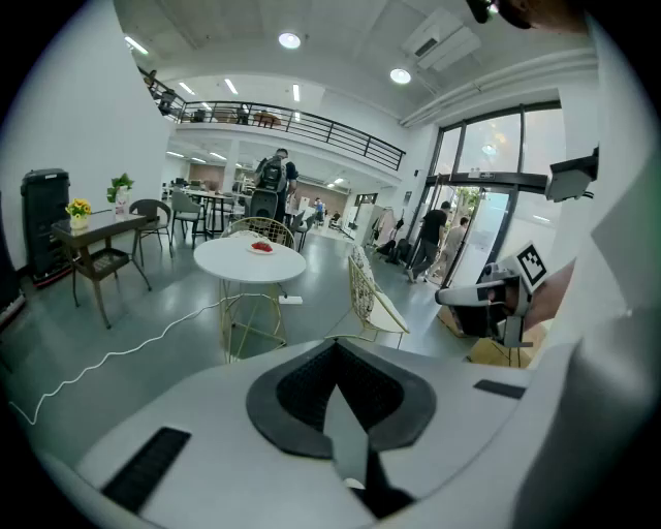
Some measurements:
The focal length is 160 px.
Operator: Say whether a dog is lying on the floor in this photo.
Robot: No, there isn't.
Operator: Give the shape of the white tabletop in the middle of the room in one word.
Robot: Round
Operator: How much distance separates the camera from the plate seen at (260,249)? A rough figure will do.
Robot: 0.7 metres.
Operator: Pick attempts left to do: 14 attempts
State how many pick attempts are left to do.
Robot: 14 attempts
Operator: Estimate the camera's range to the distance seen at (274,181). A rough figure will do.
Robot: 1.7 metres.
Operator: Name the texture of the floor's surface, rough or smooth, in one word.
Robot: Smooth
